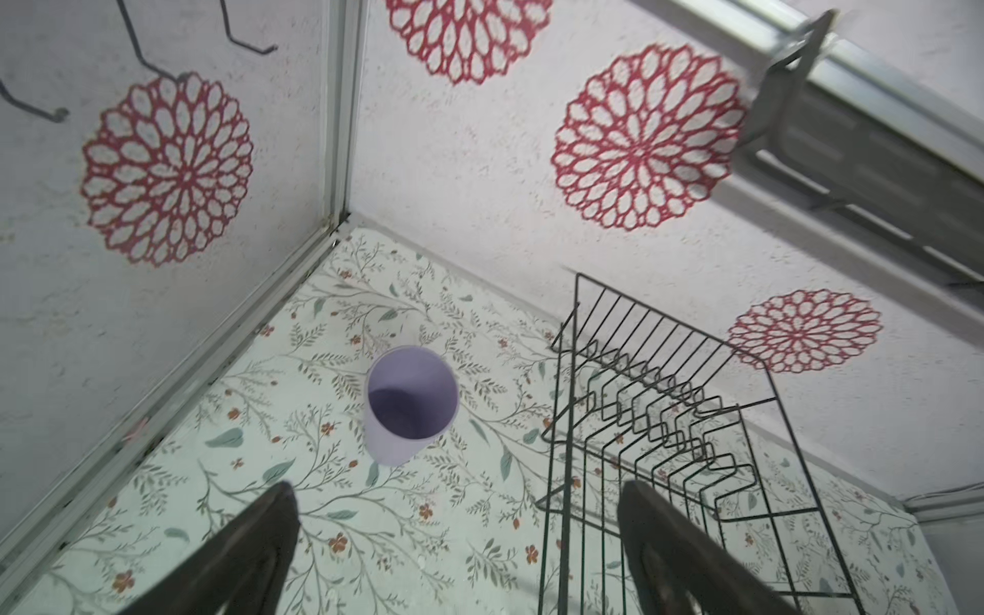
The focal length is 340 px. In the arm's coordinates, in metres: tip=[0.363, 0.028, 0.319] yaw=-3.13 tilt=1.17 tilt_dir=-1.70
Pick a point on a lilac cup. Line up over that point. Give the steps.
Lilac cup: at (409, 404)
Going straight down, the gripper lands at: (354, 577)
Error right in the image ≈ 0.031 m
Error up in the image ≈ 0.153 m
Image right, in the arm's axes = (cos(yaw), sin(yaw)) = (cos(-3.13), sin(-3.13)) = (-1.000, -0.012)
Image up, in the arm's axes = (-sin(yaw), cos(yaw)) = (0.012, -1.000)
Move = error right × image right + error up × image up = 0.031 × (-1.000, -0.012) + 0.153 × (0.012, -1.000) = (-0.029, -0.153) m
Goal = tip + move = (0.363, 0.028) + (-0.029, -0.153) = (0.334, -0.125) m
Length of the move = √((-0.029)² + (-0.153)²) = 0.156 m
Lined up to begin with (within 0.02 m)? 0.156 ≥ 0.02, so no
